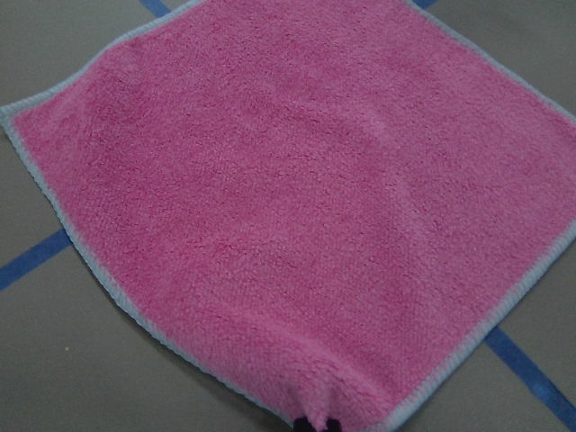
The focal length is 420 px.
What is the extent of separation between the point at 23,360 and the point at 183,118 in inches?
5.28

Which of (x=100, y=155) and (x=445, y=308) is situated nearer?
(x=445, y=308)

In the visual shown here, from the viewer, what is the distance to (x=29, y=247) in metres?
0.195

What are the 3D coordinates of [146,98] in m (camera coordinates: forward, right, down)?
(0.228, -0.077, -0.065)

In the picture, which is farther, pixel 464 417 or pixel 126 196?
pixel 126 196

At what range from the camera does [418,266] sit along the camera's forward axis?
0.191 meters

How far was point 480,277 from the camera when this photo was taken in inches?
7.42

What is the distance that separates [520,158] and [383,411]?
0.473ft

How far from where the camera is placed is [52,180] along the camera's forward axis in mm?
208

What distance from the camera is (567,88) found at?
0.238 metres

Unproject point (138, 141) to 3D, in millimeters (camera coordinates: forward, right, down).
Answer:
(215, -77, -39)

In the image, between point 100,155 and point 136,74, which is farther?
point 136,74

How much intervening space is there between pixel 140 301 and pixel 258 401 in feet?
0.218

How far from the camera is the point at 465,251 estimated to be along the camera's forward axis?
7.62 inches

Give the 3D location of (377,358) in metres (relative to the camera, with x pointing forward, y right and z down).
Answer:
(0.174, 0.037, 0.059)

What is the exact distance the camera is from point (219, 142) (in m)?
0.215

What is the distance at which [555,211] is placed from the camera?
7.99 inches

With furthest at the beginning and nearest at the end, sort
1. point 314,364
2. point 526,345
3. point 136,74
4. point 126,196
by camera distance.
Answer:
point 136,74 → point 126,196 → point 526,345 → point 314,364

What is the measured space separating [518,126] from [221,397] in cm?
20.0

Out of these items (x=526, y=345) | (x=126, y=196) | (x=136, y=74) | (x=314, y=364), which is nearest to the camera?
(x=314, y=364)

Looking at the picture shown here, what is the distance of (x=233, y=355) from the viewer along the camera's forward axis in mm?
170

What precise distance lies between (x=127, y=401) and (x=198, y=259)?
0.064m

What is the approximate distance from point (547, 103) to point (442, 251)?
11.2 centimetres
